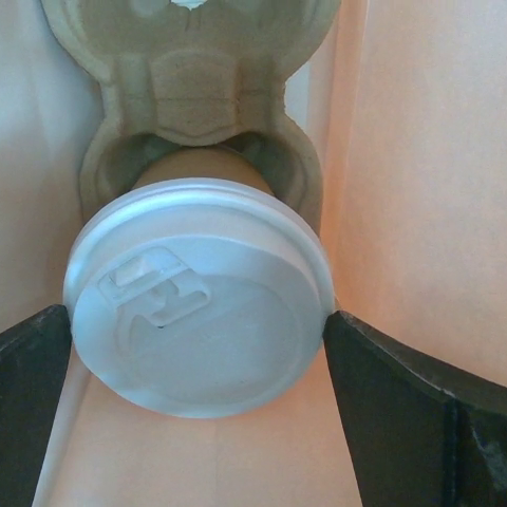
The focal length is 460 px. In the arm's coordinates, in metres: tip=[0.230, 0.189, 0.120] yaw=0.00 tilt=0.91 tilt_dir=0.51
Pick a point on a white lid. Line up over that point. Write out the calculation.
White lid: pixel (199, 295)
Going straight down, the gripper lands at: (195, 314)
Offset right in the image ~ -0.006 m
Offset up in the image ~ 0.012 m
Image right, in the arm's axes = (cos(yaw), sin(yaw)) = (cos(0.00), sin(0.00)) = (1.000, 0.000)
Image up, in the arm's axes = (-sin(yaw), cos(yaw)) = (0.000, 1.000)
Move = offset right * image right + offset up * image up = -0.006 * (1.000, 0.000) + 0.012 * (0.000, 1.000) = (-0.006, 0.012) m
Goal = tip + move = (0.230, 0.189) + (-0.006, 0.012) = (0.224, 0.201) m
Distance to move = sqrt((-0.006)**2 + 0.012**2) = 0.013 m
Lined up before moving (within 0.02 m)? 0.013 < 0.02, so yes
